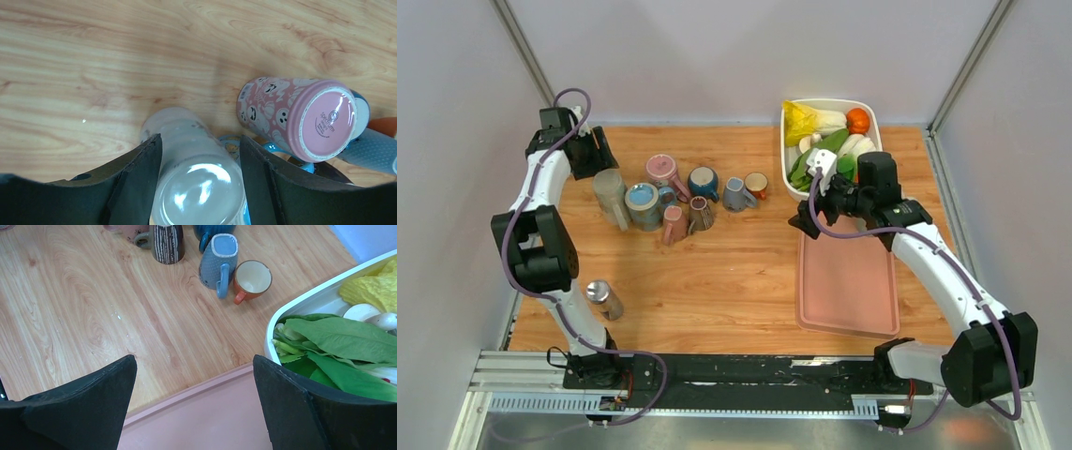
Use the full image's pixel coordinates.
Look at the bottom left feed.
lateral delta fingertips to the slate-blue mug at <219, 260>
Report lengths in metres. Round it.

Right by 0.04 m.

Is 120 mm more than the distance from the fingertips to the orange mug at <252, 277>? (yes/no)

No.

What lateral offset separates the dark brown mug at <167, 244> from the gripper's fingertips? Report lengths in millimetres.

Left by 44 mm.

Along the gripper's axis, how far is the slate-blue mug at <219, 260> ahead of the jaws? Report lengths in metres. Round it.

0.21 m.

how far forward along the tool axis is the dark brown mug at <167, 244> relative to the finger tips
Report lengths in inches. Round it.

10 in.

